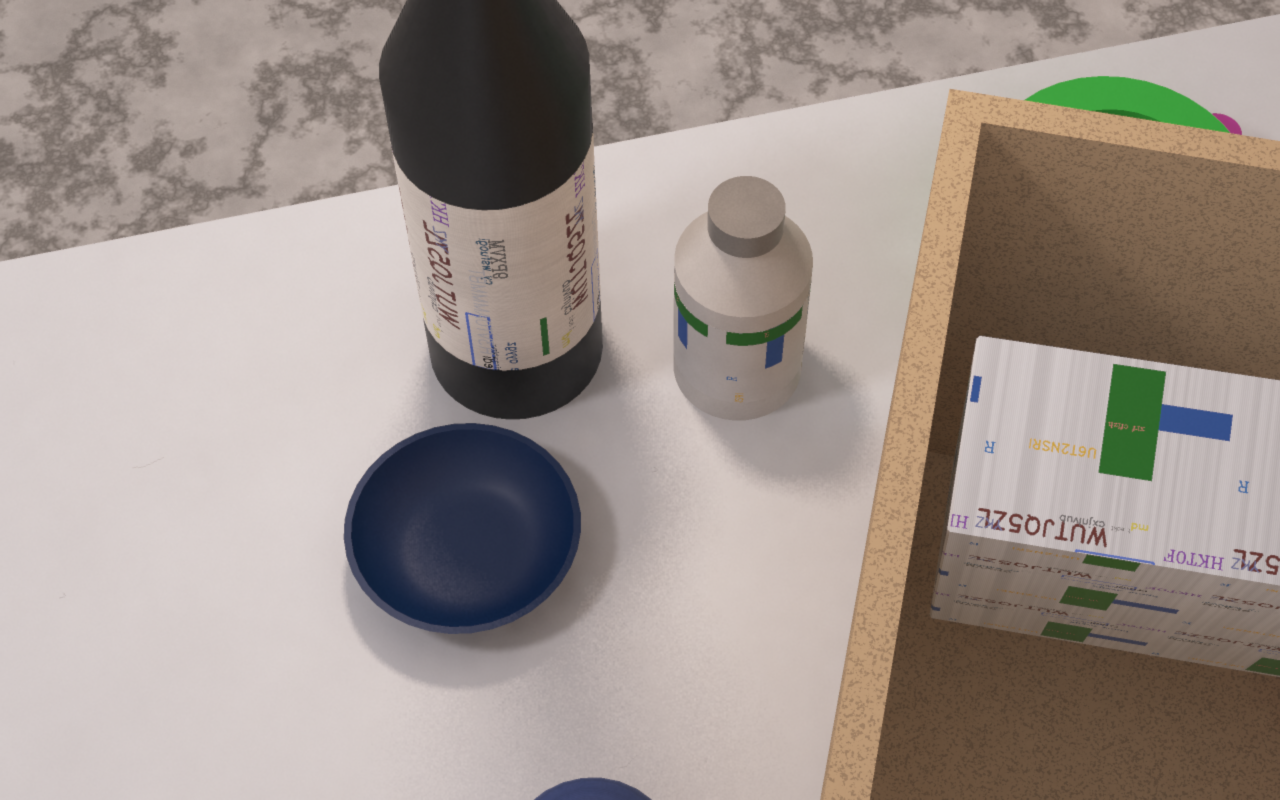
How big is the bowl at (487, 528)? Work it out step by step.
True size ≈ 9.5 cm
Edges: (344, 528), (580, 528)
Size in the image = 580 - 344 = 236 px
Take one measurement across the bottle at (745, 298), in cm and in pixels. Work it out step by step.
True size ≈ 5.4 cm
Edges: (674, 297), (808, 299)
Size in the image = √((808 - 674)² + (299 - 297)²) = 134 px
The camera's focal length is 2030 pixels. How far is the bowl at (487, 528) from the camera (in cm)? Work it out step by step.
Depth = focal length × true size / size in the image = 2030 × 9.5 / 236 = 81.7 cm
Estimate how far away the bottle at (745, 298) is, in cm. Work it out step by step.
Depth = focal length × true size / size in the image = 2030 × 5.4 / 134 = 81.8 cm
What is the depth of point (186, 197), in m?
2.05
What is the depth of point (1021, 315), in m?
0.76
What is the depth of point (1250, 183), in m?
0.67
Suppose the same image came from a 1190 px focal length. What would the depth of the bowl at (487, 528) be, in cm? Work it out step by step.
Depth = focal length × true size / size in the image = 1190 × 9.5 / 236 = 47.9 cm
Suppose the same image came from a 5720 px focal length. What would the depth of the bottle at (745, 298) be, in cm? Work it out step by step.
Depth = focal length × true size / size in the image = 5720 × 5.4 / 134 = 230.5 cm
